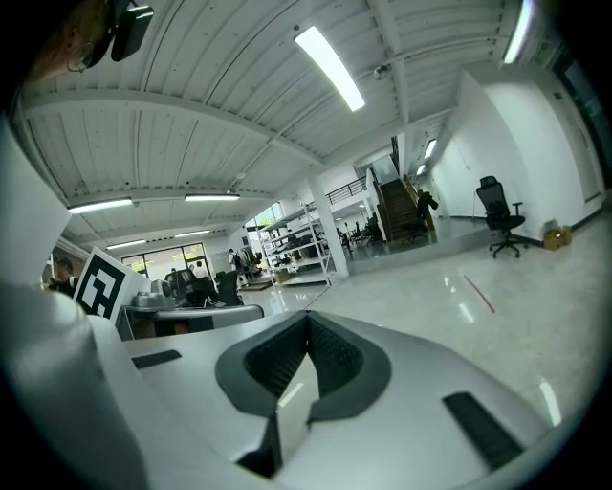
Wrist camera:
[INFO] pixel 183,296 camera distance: 111.0 cm.
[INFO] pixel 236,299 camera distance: 191.3 cm.
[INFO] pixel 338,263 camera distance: 330.5 cm.
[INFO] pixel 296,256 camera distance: 430.3 cm.
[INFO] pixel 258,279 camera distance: 516.8 cm.
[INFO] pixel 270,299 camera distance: 326.5 cm.
